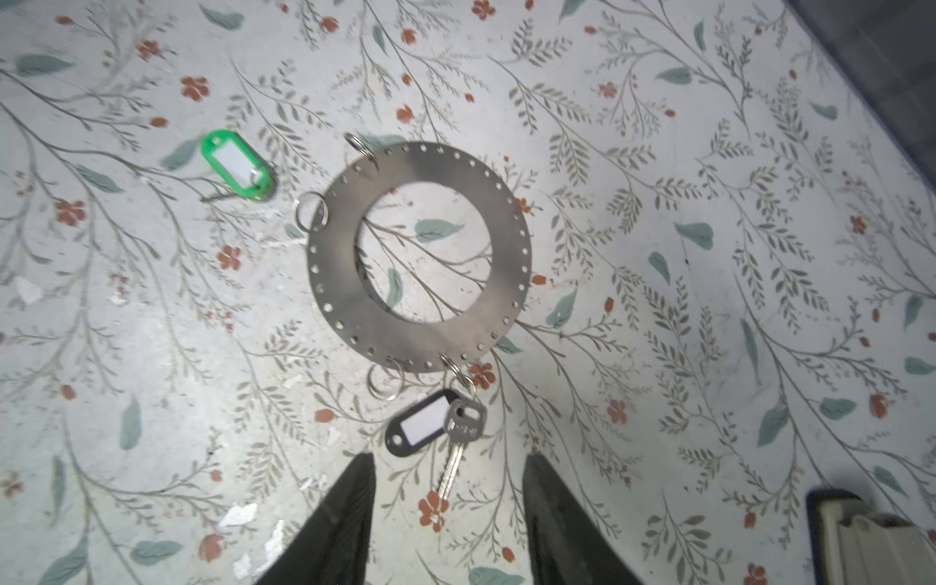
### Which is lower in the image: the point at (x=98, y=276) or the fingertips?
The fingertips are lower in the image.

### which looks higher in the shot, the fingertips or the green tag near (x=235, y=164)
In the shot, the green tag near (x=235, y=164) appears higher than the fingertips.

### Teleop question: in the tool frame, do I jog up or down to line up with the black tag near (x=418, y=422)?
Shift down.

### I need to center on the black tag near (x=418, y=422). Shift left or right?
Left.

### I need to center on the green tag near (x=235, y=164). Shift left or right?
Left.

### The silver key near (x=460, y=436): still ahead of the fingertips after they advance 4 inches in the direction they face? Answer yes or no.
no

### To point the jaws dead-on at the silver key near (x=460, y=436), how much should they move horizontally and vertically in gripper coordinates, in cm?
Go 0.8 centimeters right and 7.4 centimeters down.

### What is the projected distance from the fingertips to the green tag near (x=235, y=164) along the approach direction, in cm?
Around 14.7 centimeters forward.

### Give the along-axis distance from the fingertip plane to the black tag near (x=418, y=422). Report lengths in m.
The black tag near (x=418, y=422) is 0.076 meters ahead.

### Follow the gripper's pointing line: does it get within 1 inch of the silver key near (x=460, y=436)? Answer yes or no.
no

